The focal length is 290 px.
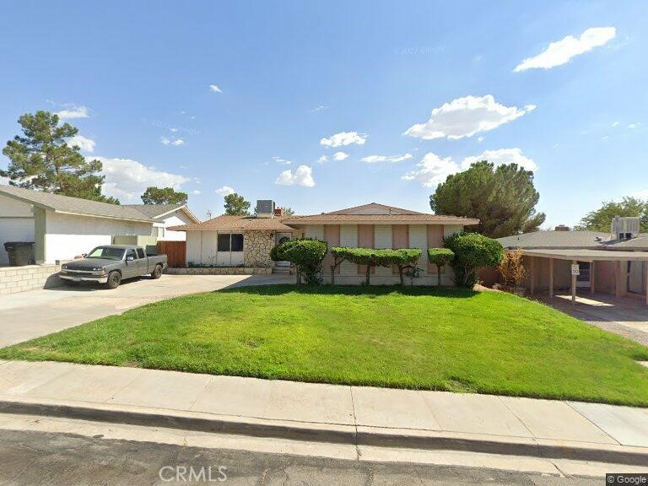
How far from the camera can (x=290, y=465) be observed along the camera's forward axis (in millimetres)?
2863

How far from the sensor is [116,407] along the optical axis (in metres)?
3.54

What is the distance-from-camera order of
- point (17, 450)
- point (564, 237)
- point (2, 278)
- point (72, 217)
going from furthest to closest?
point (564, 237)
point (72, 217)
point (2, 278)
point (17, 450)

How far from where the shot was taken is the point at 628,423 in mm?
3594

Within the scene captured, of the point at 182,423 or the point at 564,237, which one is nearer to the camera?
the point at 182,423

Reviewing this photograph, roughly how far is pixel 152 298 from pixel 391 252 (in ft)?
28.9

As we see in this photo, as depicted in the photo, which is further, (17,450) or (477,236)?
(477,236)

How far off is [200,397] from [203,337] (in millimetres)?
2033

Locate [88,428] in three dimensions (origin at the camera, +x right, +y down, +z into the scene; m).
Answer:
(-2.73, 2.14, 3.35)

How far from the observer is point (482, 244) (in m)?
11.1

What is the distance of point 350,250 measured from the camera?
11719mm

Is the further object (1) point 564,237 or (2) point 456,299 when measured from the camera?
(1) point 564,237

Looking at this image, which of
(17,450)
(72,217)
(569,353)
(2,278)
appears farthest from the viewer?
(72,217)

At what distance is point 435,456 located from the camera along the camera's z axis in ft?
10.2

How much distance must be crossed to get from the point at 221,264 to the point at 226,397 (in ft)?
47.2

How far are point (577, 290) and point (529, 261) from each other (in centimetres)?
309

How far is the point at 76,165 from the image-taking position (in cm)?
2720

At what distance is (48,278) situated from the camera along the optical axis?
11.4 m

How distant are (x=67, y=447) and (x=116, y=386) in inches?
41.6

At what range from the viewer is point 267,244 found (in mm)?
17344

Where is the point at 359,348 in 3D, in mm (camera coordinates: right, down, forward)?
(683, 2001, 5516)

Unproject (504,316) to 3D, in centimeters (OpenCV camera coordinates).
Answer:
(500, 204, 801)

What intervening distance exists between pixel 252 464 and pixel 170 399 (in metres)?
1.58
